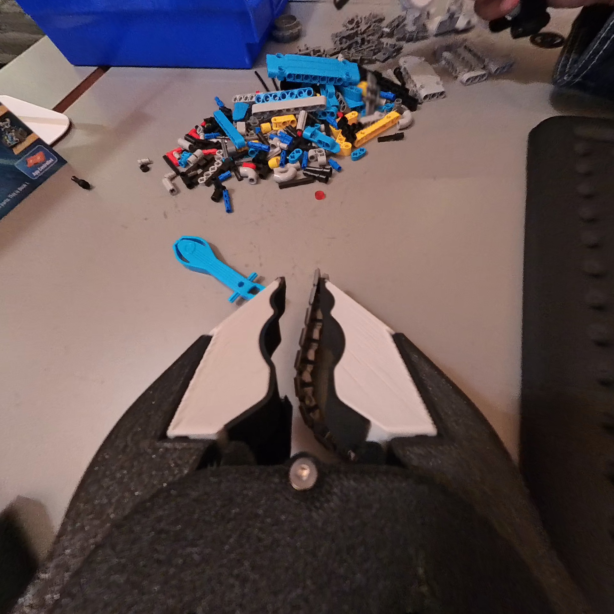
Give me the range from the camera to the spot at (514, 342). approx. 16.0 centimetres
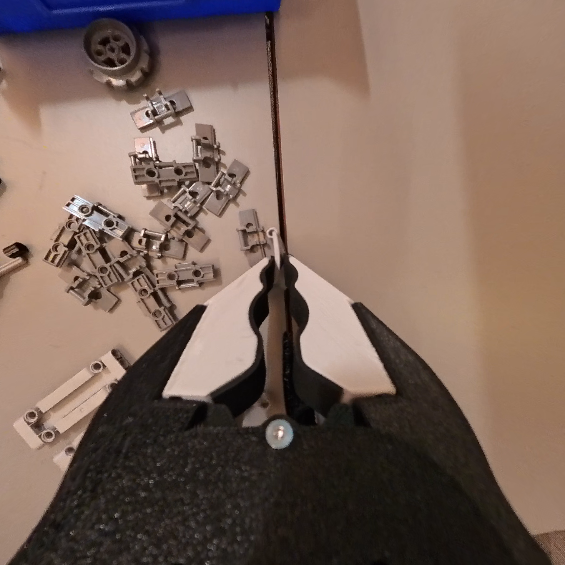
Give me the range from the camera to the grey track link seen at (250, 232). approx. 16.2 centimetres
